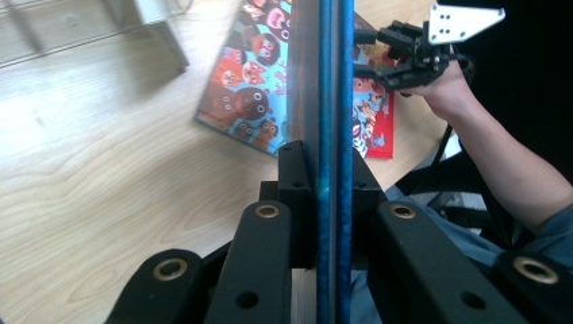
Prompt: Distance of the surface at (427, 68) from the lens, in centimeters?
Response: 40.3

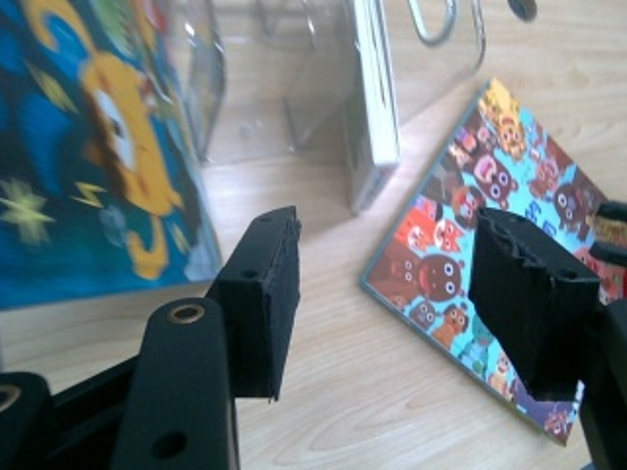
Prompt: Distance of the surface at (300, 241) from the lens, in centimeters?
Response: 34.4

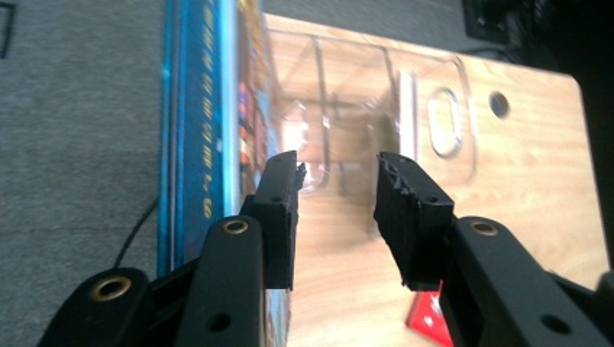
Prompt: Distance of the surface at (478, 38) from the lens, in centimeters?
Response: 157.7

